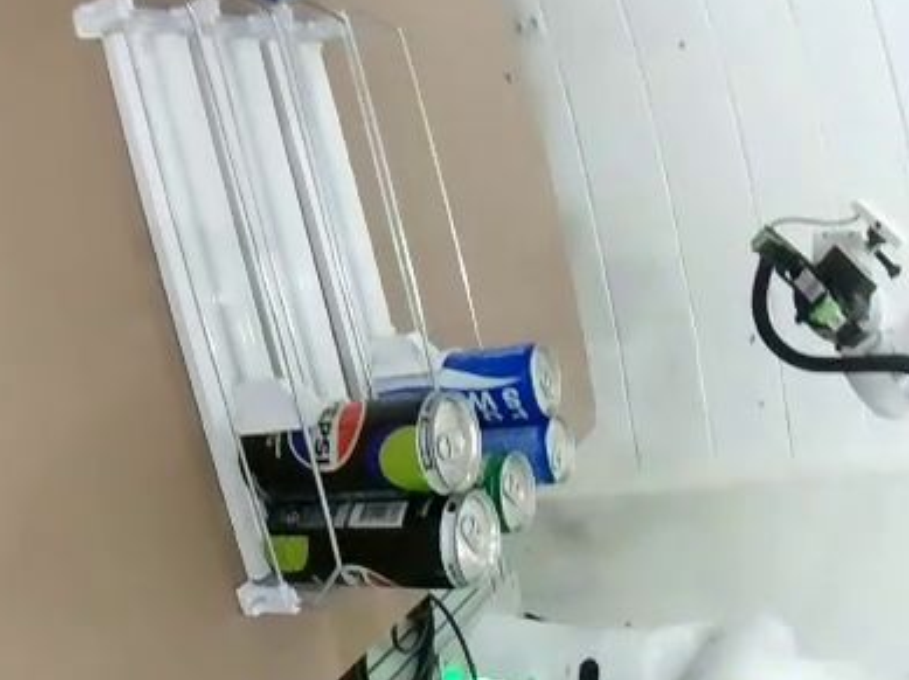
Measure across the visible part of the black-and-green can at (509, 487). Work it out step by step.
Actual size ≈ 4.9 cm
Endpoints: (502, 453), (519, 529)
Size in the image = √((519 − 502)² + (529 − 453)²) = 78 px
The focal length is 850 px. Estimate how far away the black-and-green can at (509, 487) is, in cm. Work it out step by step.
Depth = focal length × actual size / size in the image = 850 × 4.9 / 78 = 53.4 cm
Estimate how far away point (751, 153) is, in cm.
168.3
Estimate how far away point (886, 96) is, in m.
1.474
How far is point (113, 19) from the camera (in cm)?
42.4
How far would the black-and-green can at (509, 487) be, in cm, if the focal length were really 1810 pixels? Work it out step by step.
Depth = focal length × actual size / size in the image = 1810 × 4.9 / 78 = 113.7 cm
